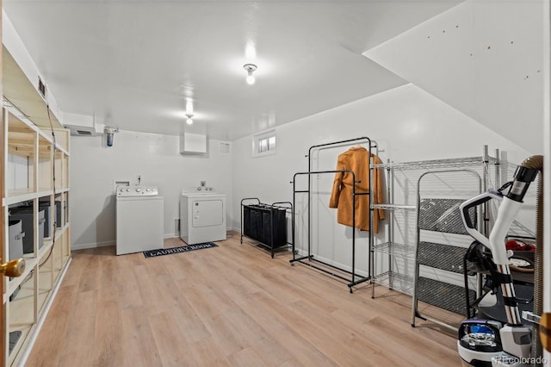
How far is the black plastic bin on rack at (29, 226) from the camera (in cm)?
195.0
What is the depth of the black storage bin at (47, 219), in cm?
244.9
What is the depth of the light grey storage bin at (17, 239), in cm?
161.9
